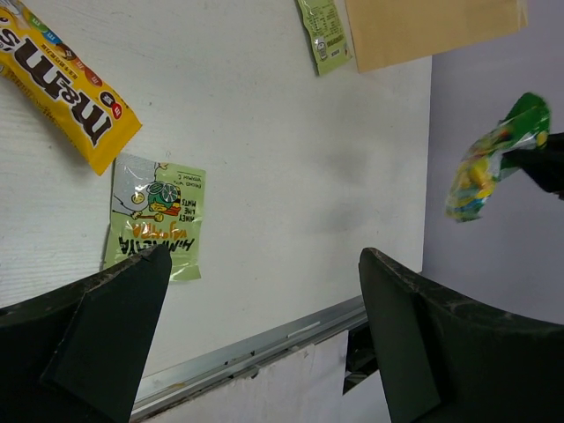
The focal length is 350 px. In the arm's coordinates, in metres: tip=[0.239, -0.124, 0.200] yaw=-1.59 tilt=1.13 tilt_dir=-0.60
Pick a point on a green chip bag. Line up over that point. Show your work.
Green chip bag: pixel (157, 198)
Spot straight below the gripper: (93, 231)
Gap right in the image ≈ 0.051 m
Gap up in the image ≈ 0.026 m
Image right, in the arm's axes = (cos(yaw), sin(yaw)) = (cos(-1.59), sin(-1.59)) = (-0.019, -1.000)
Image up, in the arm's axes = (-sin(yaw), cos(yaw)) = (1.000, -0.019)
Move = gap right · image right + gap up · image up = 0.051 · (-0.019, -1.000) + 0.026 · (1.000, -0.019) = (0.025, -0.051) m
New position = tip + move = (0.239, -0.124) + (0.025, -0.051) = (0.264, -0.175) m
Length of the move = √(0.025² + (-0.051)²) = 0.057 m
Already lined up (within 0.02 m)? 0.057 ≥ 0.02, so no
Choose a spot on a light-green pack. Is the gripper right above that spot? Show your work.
Light-green pack: pixel (320, 15)
Spot straight below the gripper: (93, 231)
Gap right in the image ≈ 0.272 m
Gap up in the image ≈ 0.268 m
Image right, in the arm's axes = (cos(yaw), sin(yaw)) = (cos(-1.59), sin(-1.59)) = (-0.019, -1.000)
Image up, in the arm's axes = (-sin(yaw), cos(yaw)) = (1.000, -0.019)
Move = gap right · image right + gap up · image up = 0.272 · (-0.019, -1.000) + 0.268 · (1.000, -0.019) = (0.263, -0.277) m
New position = tip + move = (0.239, -0.124) + (0.263, -0.277) = (0.502, -0.401) m
Length of the move = √(0.263² + (-0.277)²) = 0.382 m
Lined up (within 0.02 m)? 0.382 ≥ 0.02, so no
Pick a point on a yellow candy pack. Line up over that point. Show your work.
Yellow candy pack: pixel (99, 122)
Spot straight below the gripper: (93, 231)
Gap right in the image ≈ -0.005 m
Gap up in the image ≈ 0.080 m
Image right, in the arm's axes = (cos(yaw), sin(yaw)) = (cos(-1.59), sin(-1.59)) = (-0.019, -1.000)
Image up, in the arm's axes = (-sin(yaw), cos(yaw)) = (1.000, -0.019)
Move = gap right · image right + gap up · image up = -0.005 · (-0.019, -1.000) + 0.080 · (1.000, -0.019) = (0.080, 0.003) m
New position = tip + move = (0.239, -0.124) + (0.080, 0.003) = (0.319, -0.121) m
Length of the move = √(0.080² + 0.003²) = 0.080 m
Already lined up (within 0.02 m)? 0.080 ≥ 0.02, so no
